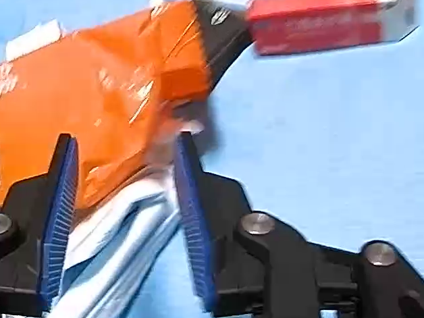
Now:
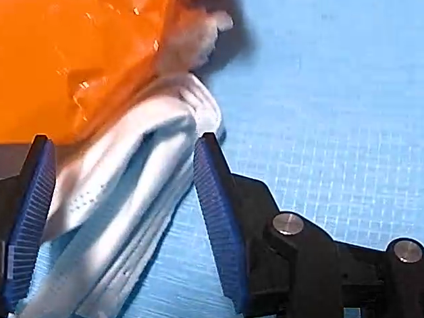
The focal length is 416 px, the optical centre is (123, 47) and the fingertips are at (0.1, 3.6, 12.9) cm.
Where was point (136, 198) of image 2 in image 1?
[126, 246]
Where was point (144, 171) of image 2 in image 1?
[132, 227]
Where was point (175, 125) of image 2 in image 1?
[155, 197]
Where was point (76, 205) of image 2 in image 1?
[85, 246]
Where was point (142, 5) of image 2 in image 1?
[136, 115]
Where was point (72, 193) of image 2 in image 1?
[82, 239]
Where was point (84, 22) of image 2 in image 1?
[94, 128]
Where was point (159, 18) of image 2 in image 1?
[147, 125]
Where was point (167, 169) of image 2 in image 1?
[148, 227]
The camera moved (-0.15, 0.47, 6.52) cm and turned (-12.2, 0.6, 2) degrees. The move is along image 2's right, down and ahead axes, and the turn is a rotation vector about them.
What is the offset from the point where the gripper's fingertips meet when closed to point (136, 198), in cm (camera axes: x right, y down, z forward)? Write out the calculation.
In image 1: (126, 246)
Lens distortion: too large to triangulate
Estimated depth ≈ 12.4 cm
Right of the camera ≈ 0.4 cm
Down from the camera ≈ 4.7 cm
From the fingertips = (right, down, depth) - fingertips = (0.4, 4.7, 12.4) - (0.1, 3.6, 12.9) = (0.3, 1.1, -0.5) cm
Would the fingertips close on that exact spot? yes
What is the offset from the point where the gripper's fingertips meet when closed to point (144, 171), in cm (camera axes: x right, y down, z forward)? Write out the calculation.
In image 1: (132, 227)
Lens distortion: too large to triangulate
Estimated depth ≈ 12.6 cm
Right of the camera ≈ 0.7 cm
Down from the camera ≈ 3.9 cm
From the fingertips = (right, down, depth) - fingertips = (0.7, 3.9, 12.6) - (0.1, 3.6, 12.9) = (0.6, 0.3, -0.3) cm
Would the fingertips close on that exact spot? yes
